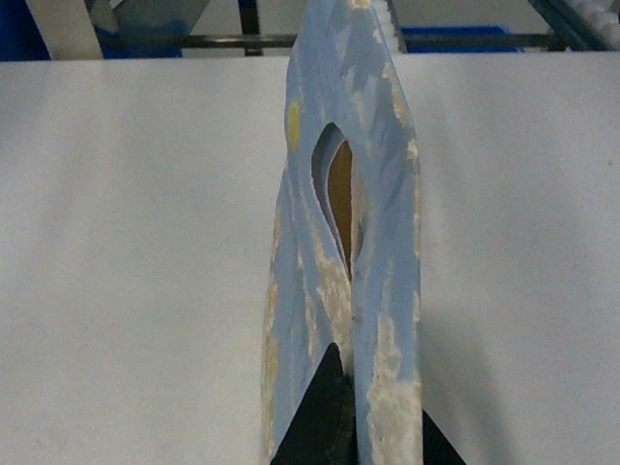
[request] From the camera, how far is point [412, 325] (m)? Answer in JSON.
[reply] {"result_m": 0.073}
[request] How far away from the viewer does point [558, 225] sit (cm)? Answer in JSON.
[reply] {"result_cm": 27.0}
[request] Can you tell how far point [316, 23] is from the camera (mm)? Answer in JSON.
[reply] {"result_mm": 116}
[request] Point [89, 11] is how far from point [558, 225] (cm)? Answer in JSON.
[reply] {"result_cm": 30.5}
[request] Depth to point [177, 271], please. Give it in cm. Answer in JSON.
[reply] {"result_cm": 26.0}
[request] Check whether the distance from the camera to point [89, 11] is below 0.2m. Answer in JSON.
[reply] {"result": false}
